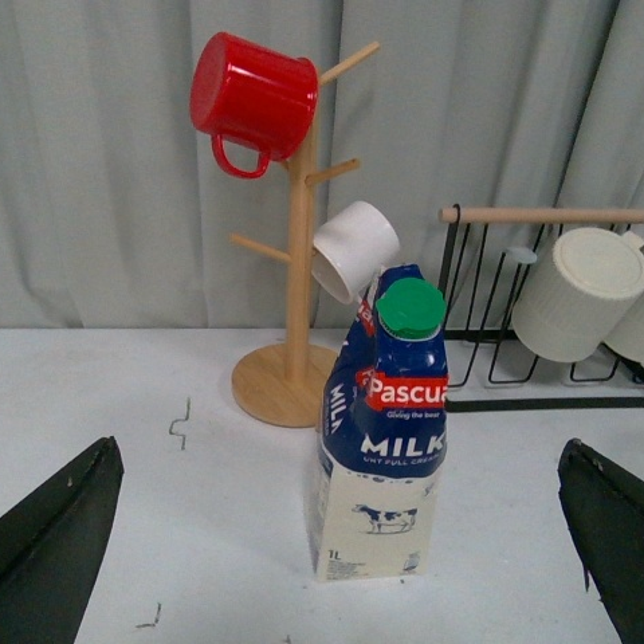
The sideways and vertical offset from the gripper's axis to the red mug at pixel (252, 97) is 1.1 inches to the left and 1.0 inches up.
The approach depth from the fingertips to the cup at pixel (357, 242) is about 14.2 inches.
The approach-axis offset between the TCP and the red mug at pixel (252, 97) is 12.0 inches.
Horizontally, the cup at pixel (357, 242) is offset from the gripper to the right.
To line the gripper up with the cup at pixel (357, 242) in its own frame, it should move 2.2 inches to the right and 3.8 inches down.
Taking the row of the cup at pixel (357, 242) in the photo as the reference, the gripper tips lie below it.
